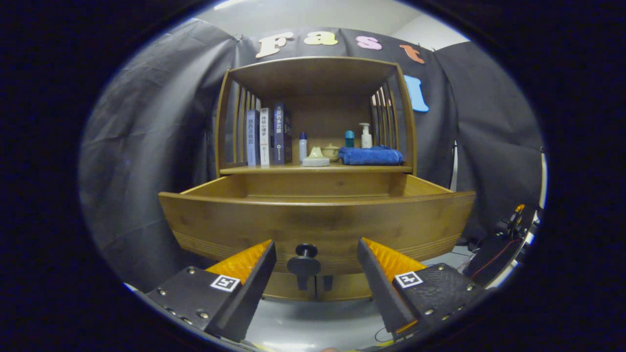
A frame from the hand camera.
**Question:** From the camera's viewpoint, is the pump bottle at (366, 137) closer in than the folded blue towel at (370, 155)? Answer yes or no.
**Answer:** no

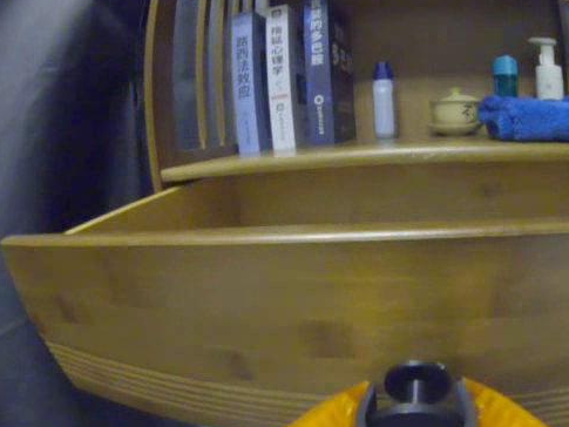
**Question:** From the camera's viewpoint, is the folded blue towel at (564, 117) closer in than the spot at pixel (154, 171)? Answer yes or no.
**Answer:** yes

